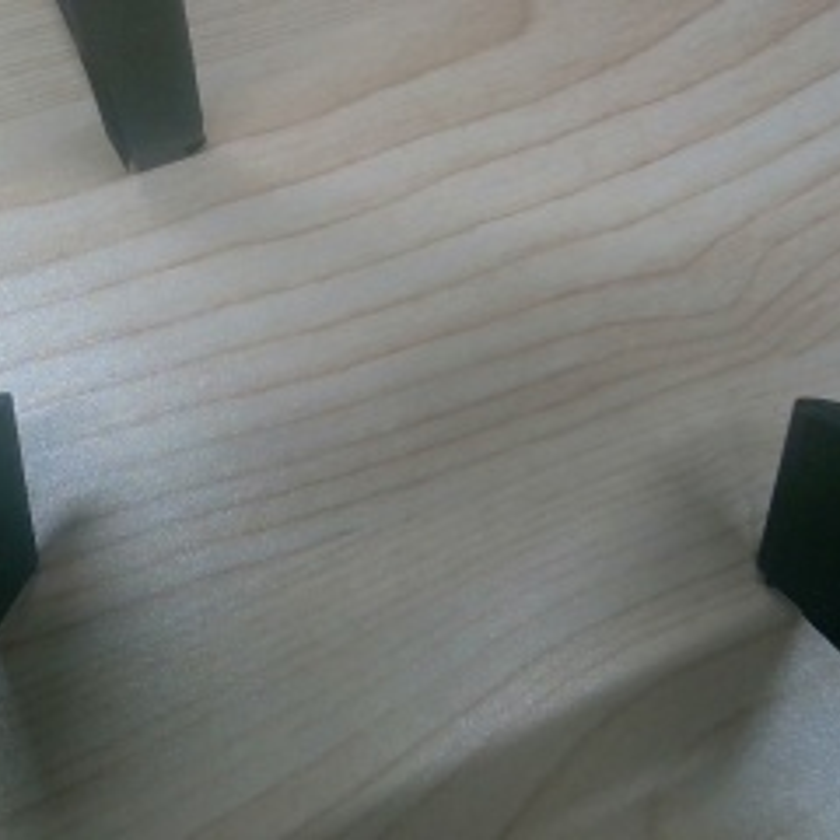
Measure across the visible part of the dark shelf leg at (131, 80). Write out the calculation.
True size ≈ 1.6 cm
Endpoints: (92, 87), (192, 70)
Size in pixels = √((192 − 92)² + (87 − 70)²) = 101 px
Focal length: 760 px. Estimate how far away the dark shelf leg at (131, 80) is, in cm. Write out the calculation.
Distance = focal length × true size ÷ size in pixels = 760 × 1.6 ÷ 101 = 12.0 cm
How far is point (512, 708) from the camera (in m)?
0.10
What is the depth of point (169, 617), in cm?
10.6
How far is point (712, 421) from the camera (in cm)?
11.8
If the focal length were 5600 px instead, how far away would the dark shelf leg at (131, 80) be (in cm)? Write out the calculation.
Distance = focal length × true size ÷ size in pixels = 5600 × 1.6 ÷ 101 = 88.7 cm
